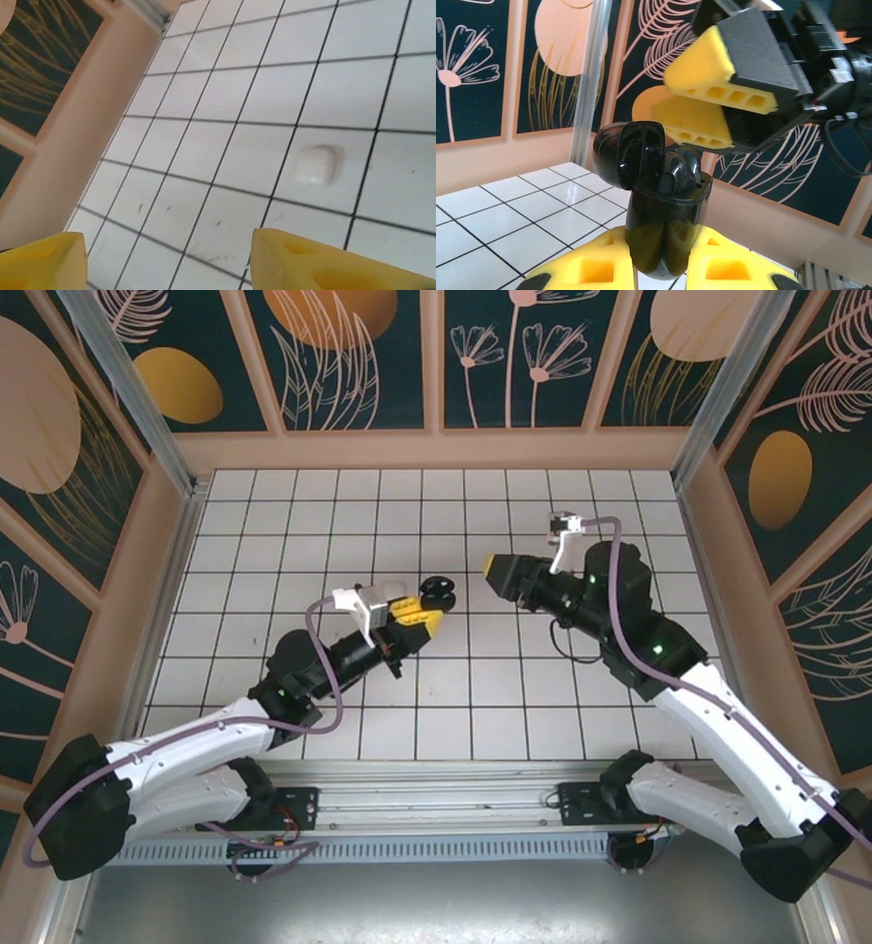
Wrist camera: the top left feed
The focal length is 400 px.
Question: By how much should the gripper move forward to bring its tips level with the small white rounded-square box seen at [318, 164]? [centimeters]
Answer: Approximately 30.6 centimeters.

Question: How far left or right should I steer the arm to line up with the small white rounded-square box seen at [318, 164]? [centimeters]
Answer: 17.7 centimeters right, more or less.

